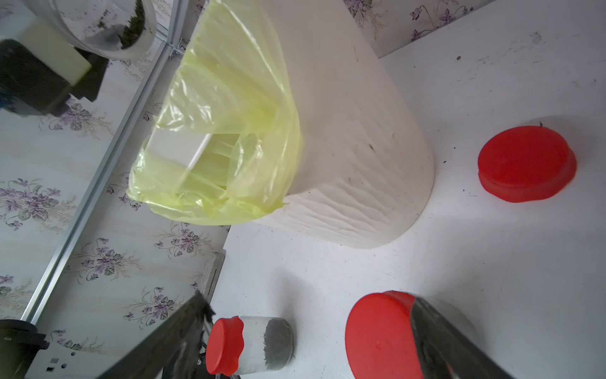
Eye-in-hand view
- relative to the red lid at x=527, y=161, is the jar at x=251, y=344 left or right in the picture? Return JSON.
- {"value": "left"}
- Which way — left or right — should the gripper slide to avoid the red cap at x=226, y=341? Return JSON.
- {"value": "right"}
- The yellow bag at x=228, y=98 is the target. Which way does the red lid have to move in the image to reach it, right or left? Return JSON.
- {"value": "left"}
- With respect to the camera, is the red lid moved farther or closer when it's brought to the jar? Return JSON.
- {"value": "farther"}
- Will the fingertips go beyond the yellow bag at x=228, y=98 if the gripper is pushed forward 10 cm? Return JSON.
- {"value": true}
